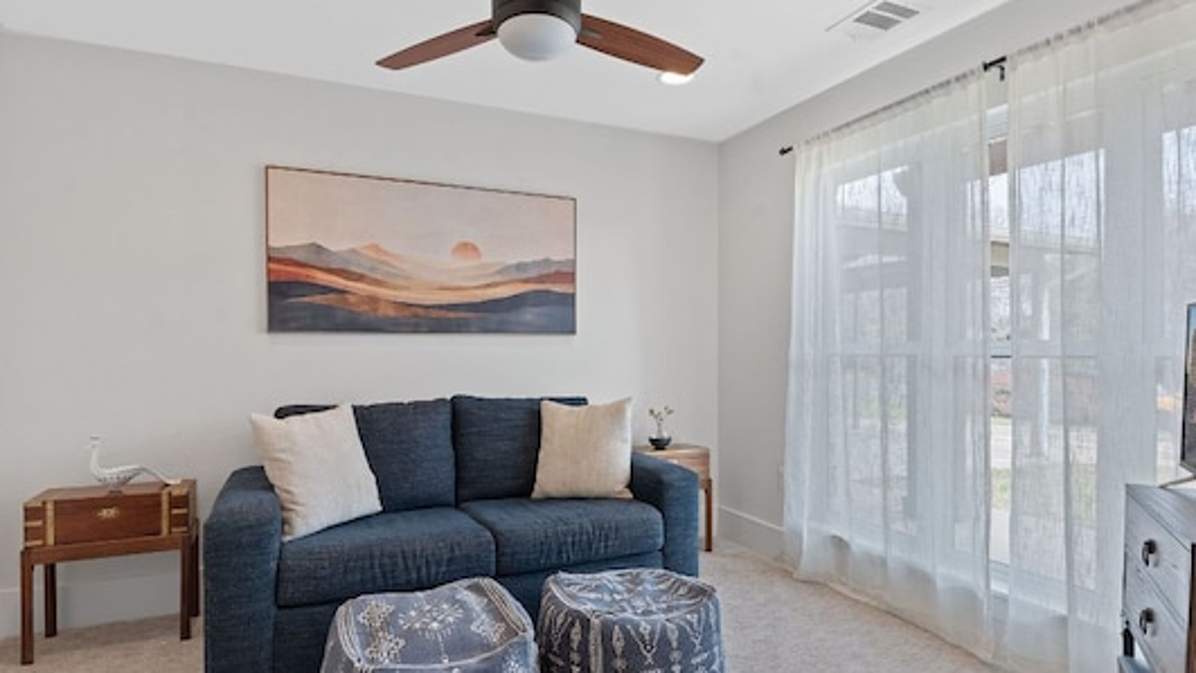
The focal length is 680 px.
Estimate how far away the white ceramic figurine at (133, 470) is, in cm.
273.8
